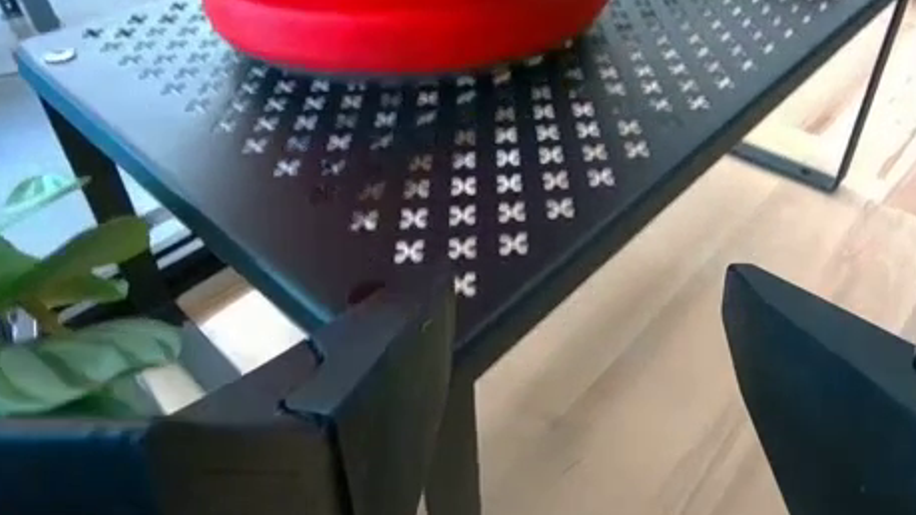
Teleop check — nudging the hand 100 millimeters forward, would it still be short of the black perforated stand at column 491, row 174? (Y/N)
N
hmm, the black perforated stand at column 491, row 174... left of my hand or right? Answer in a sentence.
Aligning the TCP with the black perforated stand at column 491, row 174 requires a shift to the left.
